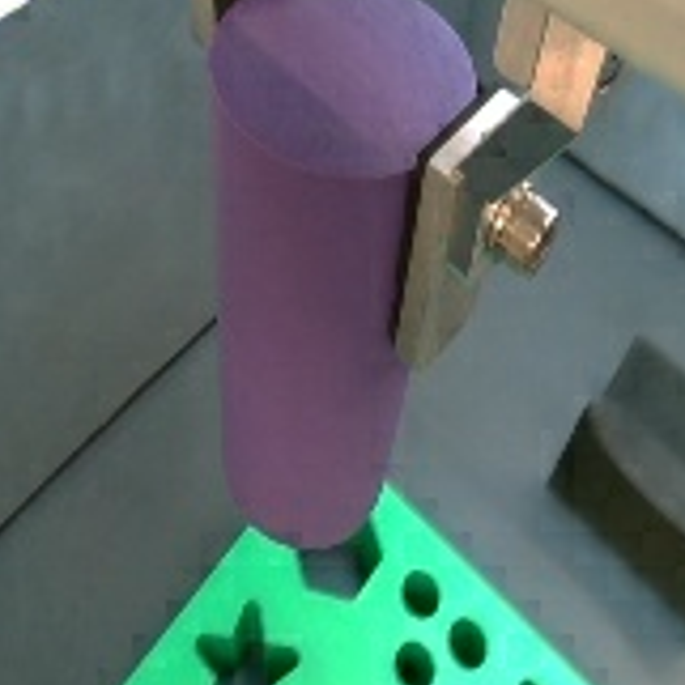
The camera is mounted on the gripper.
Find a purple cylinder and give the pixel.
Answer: column 325, row 244
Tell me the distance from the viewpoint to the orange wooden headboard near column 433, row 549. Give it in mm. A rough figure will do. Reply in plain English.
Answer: I don't see the orange wooden headboard anywhere in the frame.
